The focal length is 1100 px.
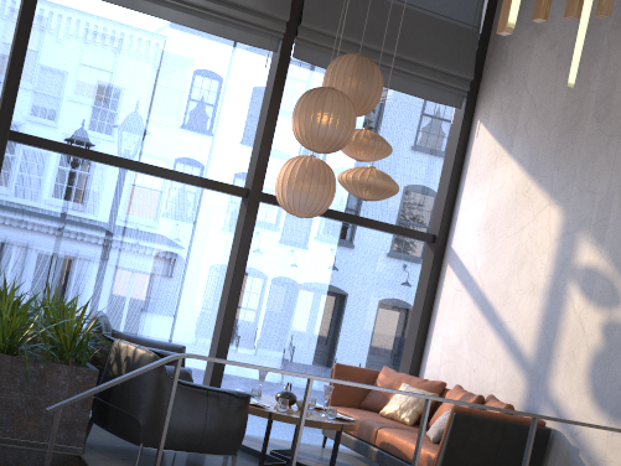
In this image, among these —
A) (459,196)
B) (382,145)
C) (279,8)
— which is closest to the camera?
(382,145)

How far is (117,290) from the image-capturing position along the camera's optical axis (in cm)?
905

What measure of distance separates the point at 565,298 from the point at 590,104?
1.50 metres

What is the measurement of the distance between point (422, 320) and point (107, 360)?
3110mm

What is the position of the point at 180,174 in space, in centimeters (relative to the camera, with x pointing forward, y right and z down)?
(907, -106, -47)

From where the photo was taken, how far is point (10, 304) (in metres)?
7.30

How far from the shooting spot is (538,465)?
777cm

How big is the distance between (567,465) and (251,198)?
341cm

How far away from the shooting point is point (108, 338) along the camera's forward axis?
804 cm

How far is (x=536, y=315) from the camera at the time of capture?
27.5ft

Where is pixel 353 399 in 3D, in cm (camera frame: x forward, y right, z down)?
(944, 38, 144)

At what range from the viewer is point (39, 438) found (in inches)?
270

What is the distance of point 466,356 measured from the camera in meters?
9.18

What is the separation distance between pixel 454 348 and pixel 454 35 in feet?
9.22

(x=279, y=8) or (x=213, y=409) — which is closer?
(x=213, y=409)

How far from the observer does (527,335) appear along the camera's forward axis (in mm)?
8422

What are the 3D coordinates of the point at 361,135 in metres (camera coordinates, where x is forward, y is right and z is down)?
(8.43, 0.39, -0.74)

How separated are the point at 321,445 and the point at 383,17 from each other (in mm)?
3762

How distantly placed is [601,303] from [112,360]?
3.40m

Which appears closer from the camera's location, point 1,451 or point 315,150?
point 1,451

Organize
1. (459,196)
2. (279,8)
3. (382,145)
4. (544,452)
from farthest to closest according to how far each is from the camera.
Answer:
(459,196)
(279,8)
(382,145)
(544,452)

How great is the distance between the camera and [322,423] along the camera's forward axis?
25.2 ft

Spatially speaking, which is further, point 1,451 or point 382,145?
point 382,145
